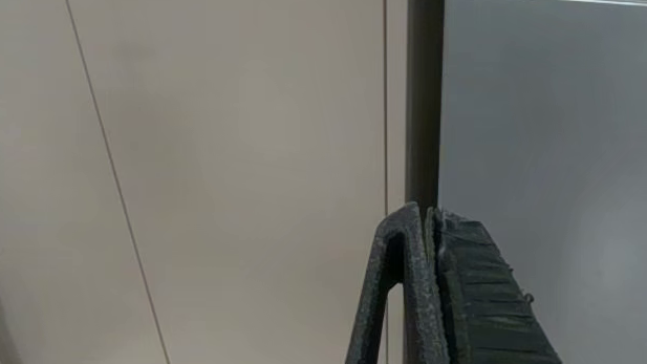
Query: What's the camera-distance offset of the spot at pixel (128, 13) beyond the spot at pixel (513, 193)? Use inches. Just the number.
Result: 5.7
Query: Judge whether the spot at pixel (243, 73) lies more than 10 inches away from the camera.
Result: Yes.
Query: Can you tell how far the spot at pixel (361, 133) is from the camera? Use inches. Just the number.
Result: 25.1
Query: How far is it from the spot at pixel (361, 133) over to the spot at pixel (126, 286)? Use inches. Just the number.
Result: 16.4
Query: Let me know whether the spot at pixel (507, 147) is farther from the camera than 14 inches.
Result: Yes.
